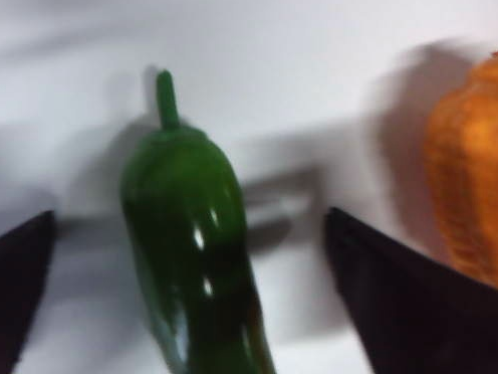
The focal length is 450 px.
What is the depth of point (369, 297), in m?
0.107
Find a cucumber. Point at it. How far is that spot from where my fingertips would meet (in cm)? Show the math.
Where the fingertips would meet: pixel (190, 225), depth: about 13.3 cm
Cucumber: pixel (193, 253), depth: about 10.9 cm
Ahead = object depth - fingertip depth = 10.9 - 13.3 = -2.4 cm
Right of the fingertips: about 0.1 cm
Down from the fingertips: about 0.2 cm
Total distance = sqrt(ahead^2 + right^2 + down^2) = sqrt((-2.4)^2 + 0.1^2 + 0.2^2) = 2.4 cm
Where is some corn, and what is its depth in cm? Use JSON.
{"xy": [468, 173], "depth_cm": 11.3}
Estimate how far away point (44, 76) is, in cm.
14.6
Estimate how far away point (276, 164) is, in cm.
14.8
